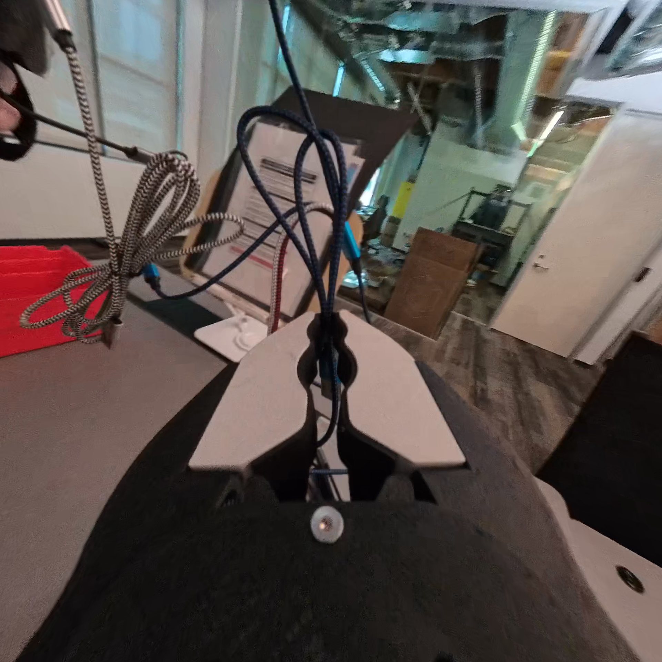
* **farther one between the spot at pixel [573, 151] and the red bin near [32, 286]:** spot at pixel [573, 151]
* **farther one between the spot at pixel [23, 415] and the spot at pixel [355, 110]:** spot at pixel [355, 110]
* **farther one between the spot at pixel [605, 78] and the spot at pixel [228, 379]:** spot at pixel [605, 78]
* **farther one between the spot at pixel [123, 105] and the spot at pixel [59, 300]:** spot at pixel [123, 105]
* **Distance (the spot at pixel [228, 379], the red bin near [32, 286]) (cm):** 75
